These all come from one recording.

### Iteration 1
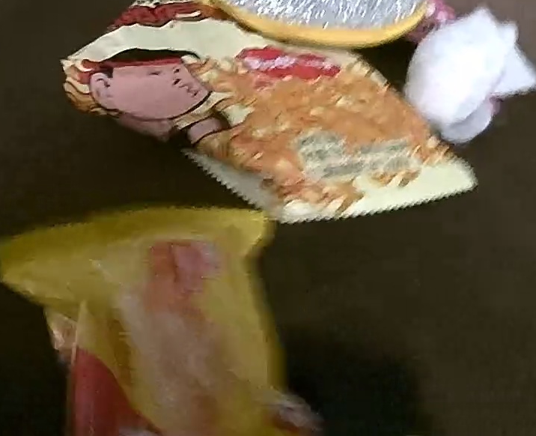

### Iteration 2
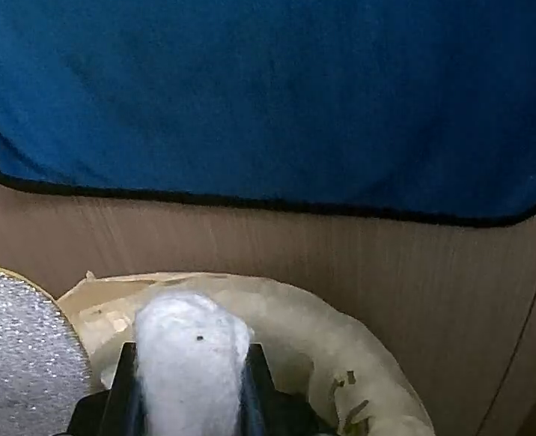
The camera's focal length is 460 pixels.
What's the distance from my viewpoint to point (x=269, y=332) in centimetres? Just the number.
25.5

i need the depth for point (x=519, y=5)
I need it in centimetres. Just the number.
18.0

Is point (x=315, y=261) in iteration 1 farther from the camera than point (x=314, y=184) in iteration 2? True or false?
false

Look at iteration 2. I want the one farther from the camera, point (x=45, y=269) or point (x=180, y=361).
point (x=45, y=269)

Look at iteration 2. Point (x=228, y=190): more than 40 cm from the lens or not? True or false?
false

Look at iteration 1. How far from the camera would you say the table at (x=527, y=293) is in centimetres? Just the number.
13.6

